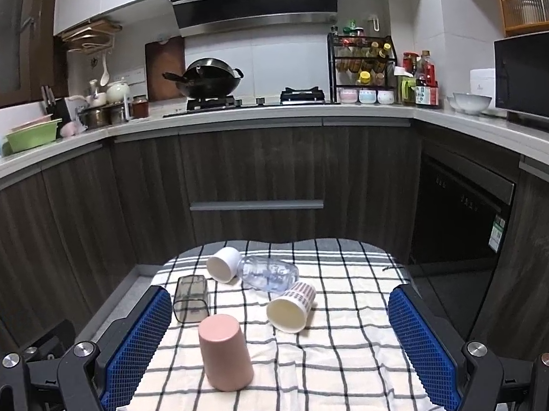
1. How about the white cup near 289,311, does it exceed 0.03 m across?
yes
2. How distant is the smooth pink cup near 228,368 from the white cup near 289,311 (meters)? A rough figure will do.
roughly 0.16 m
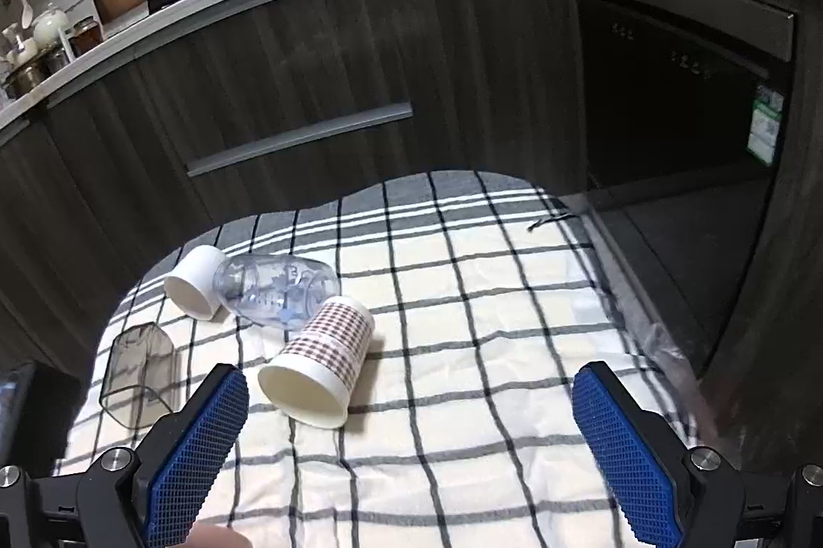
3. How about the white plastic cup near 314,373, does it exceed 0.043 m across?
yes
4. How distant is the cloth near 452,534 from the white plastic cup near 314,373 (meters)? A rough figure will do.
roughly 0.14 m
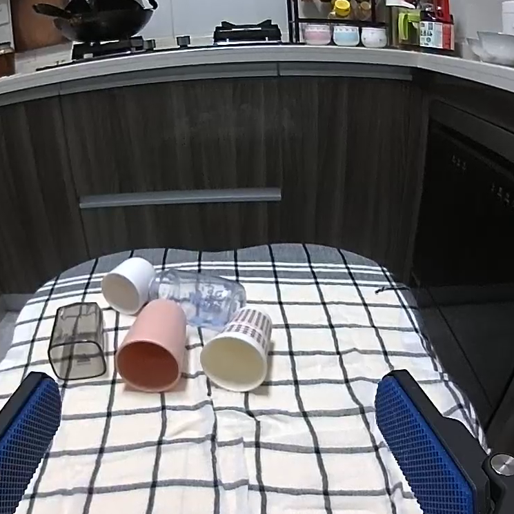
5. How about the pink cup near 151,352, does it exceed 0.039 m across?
yes
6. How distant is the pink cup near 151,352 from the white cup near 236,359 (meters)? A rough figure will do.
roughly 0.10 m
